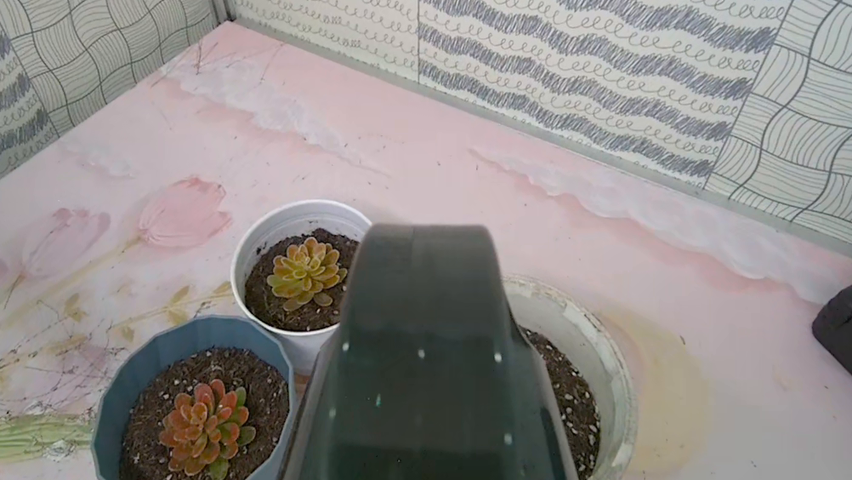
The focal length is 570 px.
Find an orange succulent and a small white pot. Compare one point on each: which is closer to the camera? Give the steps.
Orange succulent: pixel (207, 432), depth ≈ 40.0 cm
Small white pot: pixel (303, 216), depth ≈ 53.2 cm
Compare the depths: 40.0 < 53.2
Closer to the camera: orange succulent
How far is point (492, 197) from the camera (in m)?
0.694
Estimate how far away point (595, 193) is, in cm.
69.6
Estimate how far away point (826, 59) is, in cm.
55.6
